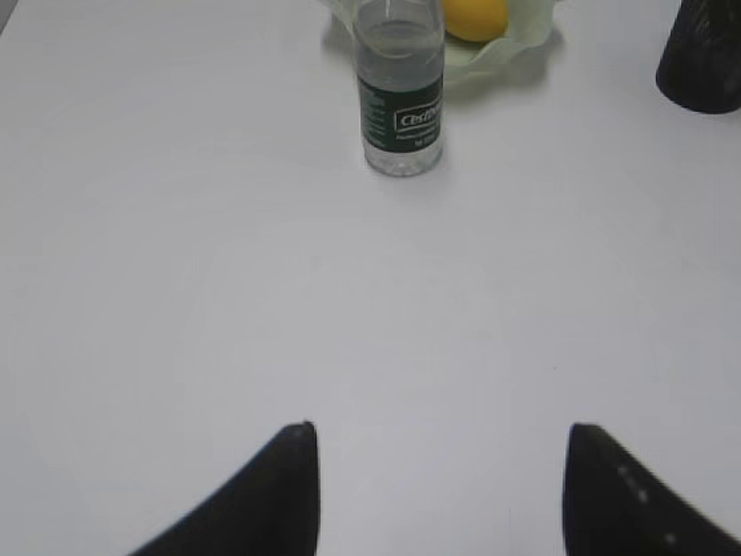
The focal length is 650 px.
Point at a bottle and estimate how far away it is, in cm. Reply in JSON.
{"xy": [401, 40], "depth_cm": 39.9}
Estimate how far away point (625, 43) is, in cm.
58.9
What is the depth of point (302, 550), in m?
0.108
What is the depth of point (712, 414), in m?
0.377
